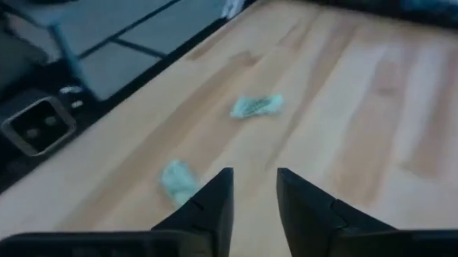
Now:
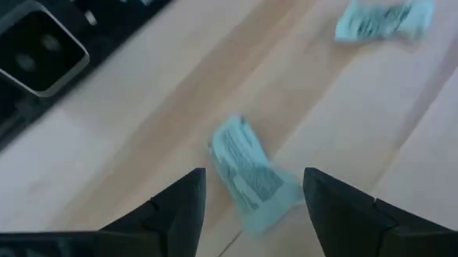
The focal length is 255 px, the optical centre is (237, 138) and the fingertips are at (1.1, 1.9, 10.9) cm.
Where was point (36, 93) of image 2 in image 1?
[35, 153]
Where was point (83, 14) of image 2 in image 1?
[71, 104]
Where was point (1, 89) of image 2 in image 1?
out of view
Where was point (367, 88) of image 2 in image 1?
[250, 141]
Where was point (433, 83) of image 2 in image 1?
[284, 137]
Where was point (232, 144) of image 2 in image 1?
[174, 176]
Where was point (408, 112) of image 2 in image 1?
[272, 152]
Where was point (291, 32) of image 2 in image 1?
[208, 113]
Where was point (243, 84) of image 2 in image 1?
[181, 142]
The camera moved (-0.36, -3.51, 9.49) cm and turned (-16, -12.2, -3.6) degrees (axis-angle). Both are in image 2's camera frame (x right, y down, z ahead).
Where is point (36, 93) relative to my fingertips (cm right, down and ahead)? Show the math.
In image 1: (35, 153)
Lens distortion: small
Corrected for the turn = (35, 153) rotated by (16, 12.2, 3.6) degrees = (109, 73)
Shift in x = 109 − 36 = 73 px
Pixels from centre = 109 − 237 = -128 px
Depth = (focal length × move right − pixels from centre × move ahead) / shift = (255 × (-0.36) − (-128) × 9.49) / 73 = (-91.8 − (-1214.72)) / 73 = 1122.92 / 73 = 15.4 cm
Right of the camera = (x − centre x) × depth / focal length = (36 − 237) × 15.4 / 255 = -12.1 cm
Down from the camera = (y − centre y) × depth / focal length = (93 − 138) × 15.4 / 255 = -2.7 cm
Offset = (right, down, depth) − fingertips = (-12.1, -2.7, 15.4) − (1.1, 1.9, 10.9) = (-13.2, -4.6, 4.5) cm
Would the fingertips close on that exact spot? no
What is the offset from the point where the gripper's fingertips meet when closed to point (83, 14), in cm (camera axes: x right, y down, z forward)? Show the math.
In image 1: (71, 104)
Lens distortion: small
Corrected for the turn = (71, 104) rotated by (16, 12.2, 3.6) degrees = (135, 26)
Shift in x = 135 − 83 = 52 px
Pixels from centre = 135 − 237 = -102 px
Depth = (focal length × move right − pixels from centre × move ahead) / shift = (255 × (-0.36) − (-102) × 9.49) / 52 = (-91.8 − (-967.98)) / 52 = 876.18 / 52 = 16.8 cm
Right of the camera ≈ -10.3 cm
Down from the camera ≈ -8.3 cm
Offset = (right, down, depth) − fingertips = (-10.3, -8.3, 16.8) − (1.1, 1.9, 10.9) = (-11.4, -10.2, 5.9) cm
Would the fingertips close on that exact spot? no
